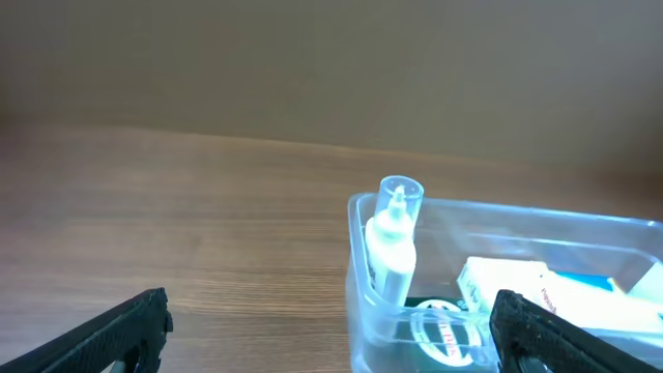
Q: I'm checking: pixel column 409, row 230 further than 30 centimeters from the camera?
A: No.
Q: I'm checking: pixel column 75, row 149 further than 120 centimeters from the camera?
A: No.
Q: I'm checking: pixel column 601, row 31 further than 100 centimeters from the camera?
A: No.
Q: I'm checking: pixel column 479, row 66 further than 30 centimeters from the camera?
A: Yes.
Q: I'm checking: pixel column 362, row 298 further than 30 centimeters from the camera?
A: No.
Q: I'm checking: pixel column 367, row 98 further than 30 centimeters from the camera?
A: Yes.
